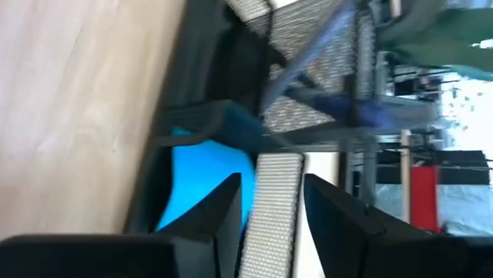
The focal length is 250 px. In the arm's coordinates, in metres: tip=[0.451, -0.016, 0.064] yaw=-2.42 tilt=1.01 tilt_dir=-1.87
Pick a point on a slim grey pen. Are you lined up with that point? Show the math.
Slim grey pen: at (334, 23)
Going straight down, the gripper lands at: (178, 177)
Error right in the picture ≈ 0.053 m
Error up in the picture ≈ 0.095 m
Picture right, in the arm's axes = (cos(yaw), sin(yaw)) = (cos(-2.42), sin(-2.42)) = (-0.751, -0.661)
Picture up, in the arm's axes = (-sin(yaw), cos(yaw)) = (0.661, -0.751)
Move = error right × picture right + error up × picture up = 0.053 × (-0.751, -0.661) + 0.095 × (0.661, -0.751) = (0.023, -0.106) m
Target = tip + move = (0.451, -0.016) + (0.023, -0.106) = (0.474, -0.122) m
Length of the move = √(0.023² + (-0.106)²) = 0.108 m
Lined up (within 0.02 m)? 0.108 ≥ 0.02, so no
